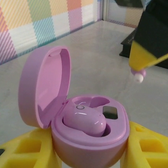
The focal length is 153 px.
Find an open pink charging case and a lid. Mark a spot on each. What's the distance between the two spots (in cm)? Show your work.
Open pink charging case: at (91, 137), depth ~ 6.3 cm
Lid: at (45, 86), depth ~ 8.8 cm
Difference across the image ~ 3.3 cm
Depth difference = 8.8 - 6.3 = 2.5 cm
Total distance = sqrt(difference across the image**2 + depth difference**2) = sqrt(3.3**2 + 2.5**2) = 4.1 cm
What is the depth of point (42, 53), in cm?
6.6
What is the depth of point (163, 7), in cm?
16.7
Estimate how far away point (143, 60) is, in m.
0.178
